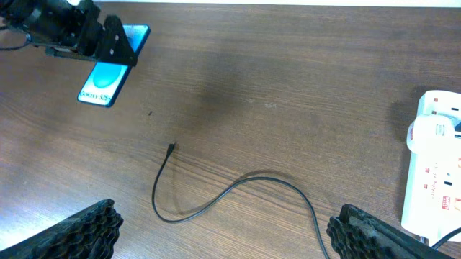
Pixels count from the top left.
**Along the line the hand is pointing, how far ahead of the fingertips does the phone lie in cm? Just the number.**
29.1

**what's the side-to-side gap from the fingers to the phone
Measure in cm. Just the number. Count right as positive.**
-20.1

